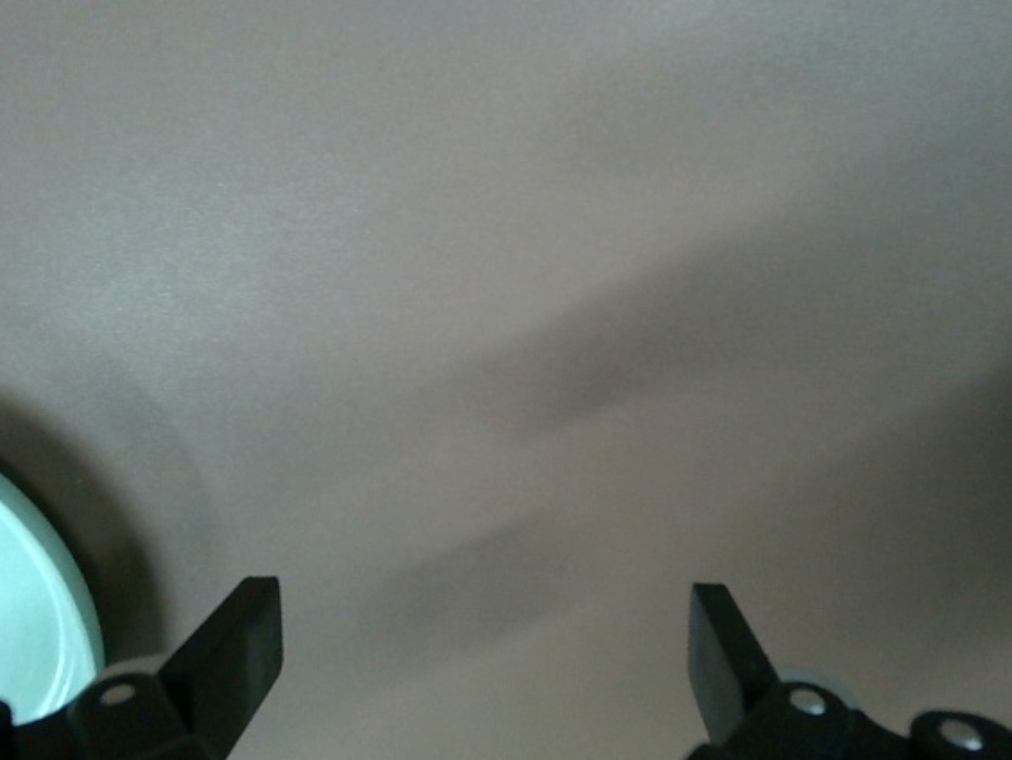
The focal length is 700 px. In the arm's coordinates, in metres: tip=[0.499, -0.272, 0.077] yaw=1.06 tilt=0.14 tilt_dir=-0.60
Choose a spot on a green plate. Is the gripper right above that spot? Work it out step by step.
Green plate: at (25, 581)
Where the gripper would land: (504, 473)
Offset right in the image: about -0.176 m
Offset up in the image: about -0.036 m
Image right, in the arm's axes = (cos(yaw), sin(yaw)) = (cos(1.06), sin(1.06)) = (0.489, 0.872)
Image up, in the arm's axes = (-sin(yaw), cos(yaw)) = (-0.872, 0.489)
Move = offset right * image right + offset up * image up = -0.176 * (0.489, 0.872) + (-0.036) * (-0.872, 0.489) = (-0.055, -0.171) m
Goal = tip + move = (0.499, -0.272) + (-0.055, -0.171) = (0.444, -0.443) m
Distance to move = sqrt((-0.055)^2 + (-0.171)^2) = 0.180 m
Lined up (within 0.02 m)? 0.180 >= 0.02, so no
